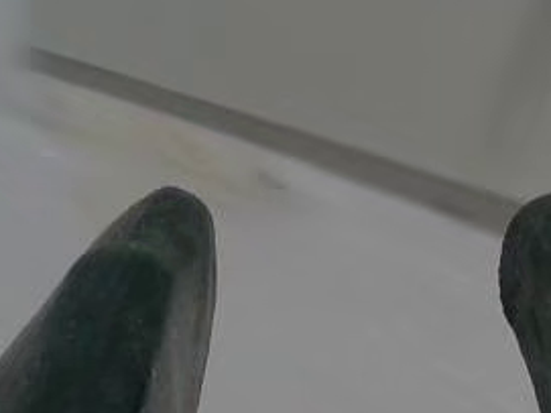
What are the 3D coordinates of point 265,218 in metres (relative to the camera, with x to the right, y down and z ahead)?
(-0.003, 0.003, 0.238)

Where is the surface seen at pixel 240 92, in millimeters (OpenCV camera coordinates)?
(-9, -32, 228)

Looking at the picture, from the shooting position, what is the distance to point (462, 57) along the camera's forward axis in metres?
0.195

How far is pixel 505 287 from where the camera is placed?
0.106 meters

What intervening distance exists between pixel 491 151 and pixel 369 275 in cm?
5.0

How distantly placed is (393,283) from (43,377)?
6.67 inches

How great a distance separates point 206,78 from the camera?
23.2 cm

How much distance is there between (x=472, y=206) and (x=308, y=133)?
0.048 m

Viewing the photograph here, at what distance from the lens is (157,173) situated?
25.0 cm

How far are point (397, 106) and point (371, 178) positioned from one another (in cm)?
2.1

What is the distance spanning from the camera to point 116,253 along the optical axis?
2.99 inches

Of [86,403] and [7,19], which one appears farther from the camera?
[7,19]

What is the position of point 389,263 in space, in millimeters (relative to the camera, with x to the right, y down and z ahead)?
(31, 15, 223)

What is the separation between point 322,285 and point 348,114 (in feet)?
0.167

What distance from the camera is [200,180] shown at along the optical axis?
0.244 metres

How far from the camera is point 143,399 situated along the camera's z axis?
6.2 cm

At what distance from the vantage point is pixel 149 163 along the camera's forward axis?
0.821ft

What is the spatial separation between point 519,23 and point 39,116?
0.503ft

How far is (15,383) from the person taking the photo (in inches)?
2.48
